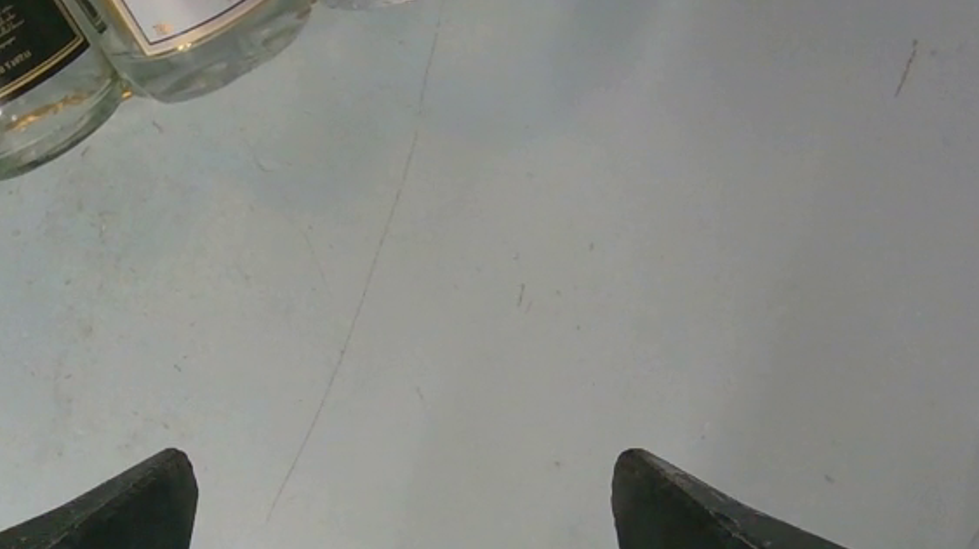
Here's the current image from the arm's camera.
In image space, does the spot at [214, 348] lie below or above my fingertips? above
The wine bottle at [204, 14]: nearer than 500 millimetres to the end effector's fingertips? yes
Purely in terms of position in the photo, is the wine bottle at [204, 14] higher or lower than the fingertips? higher
